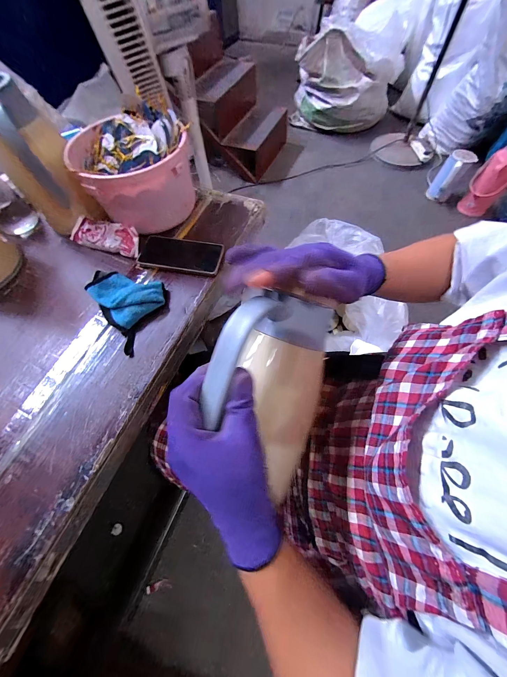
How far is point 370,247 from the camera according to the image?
655 mm

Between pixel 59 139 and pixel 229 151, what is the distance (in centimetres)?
152.7

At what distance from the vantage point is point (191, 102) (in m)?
0.726

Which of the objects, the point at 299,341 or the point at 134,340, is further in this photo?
the point at 134,340

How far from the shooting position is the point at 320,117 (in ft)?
6.430

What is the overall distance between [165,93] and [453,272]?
0.732 m

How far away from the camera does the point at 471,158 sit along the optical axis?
1.407 m

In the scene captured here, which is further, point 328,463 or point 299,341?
point 328,463

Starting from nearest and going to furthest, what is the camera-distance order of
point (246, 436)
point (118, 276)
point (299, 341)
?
point (246, 436) → point (299, 341) → point (118, 276)

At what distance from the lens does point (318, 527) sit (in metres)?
0.288

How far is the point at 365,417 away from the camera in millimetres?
275

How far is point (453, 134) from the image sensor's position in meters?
1.686

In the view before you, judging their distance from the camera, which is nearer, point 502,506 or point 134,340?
point 502,506

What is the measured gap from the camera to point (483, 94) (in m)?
1.406

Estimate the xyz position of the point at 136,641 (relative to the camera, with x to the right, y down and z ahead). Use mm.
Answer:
(-383, 986, 791)

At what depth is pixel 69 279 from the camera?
0.490 meters

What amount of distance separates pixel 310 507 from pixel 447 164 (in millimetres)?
1994

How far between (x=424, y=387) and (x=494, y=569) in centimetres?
11.3

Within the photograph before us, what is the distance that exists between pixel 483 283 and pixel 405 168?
6.659 feet

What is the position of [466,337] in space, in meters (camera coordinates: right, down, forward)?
(0.184, -0.001, 0.209)

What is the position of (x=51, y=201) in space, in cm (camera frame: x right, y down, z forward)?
(-39.3, -26.5, 47.1)

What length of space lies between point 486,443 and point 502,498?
0.028 metres

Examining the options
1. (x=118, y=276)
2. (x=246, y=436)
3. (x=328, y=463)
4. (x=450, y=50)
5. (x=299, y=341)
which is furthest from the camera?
(x=450, y=50)
